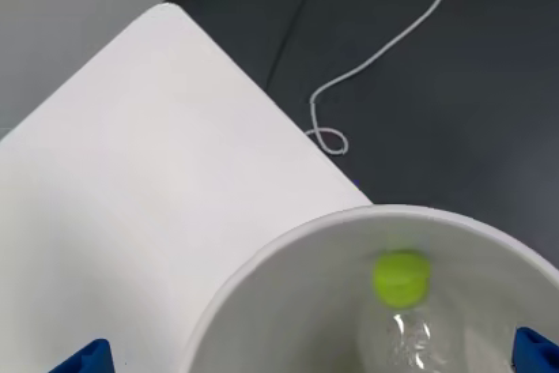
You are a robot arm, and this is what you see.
**Hey, how wide's the lime-green screw cap? I need it in mm.**
30mm.

**I'm wondering how far the bottle @ (412, 351) is from the lime-green screw cap @ (396, 279). I need it in mm.**
163mm.

**Is it the lime-green screw cap or the bottle that's closer to the camera?**
The lime-green screw cap.

